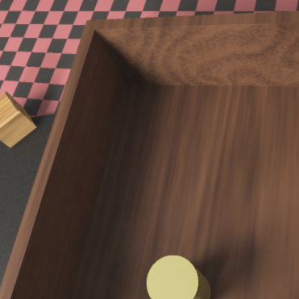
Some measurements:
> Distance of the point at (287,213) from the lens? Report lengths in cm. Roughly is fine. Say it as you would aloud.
Twenty-four centimetres
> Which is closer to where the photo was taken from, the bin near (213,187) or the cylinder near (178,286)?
The cylinder
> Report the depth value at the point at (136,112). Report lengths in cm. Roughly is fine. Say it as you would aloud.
Thirty centimetres
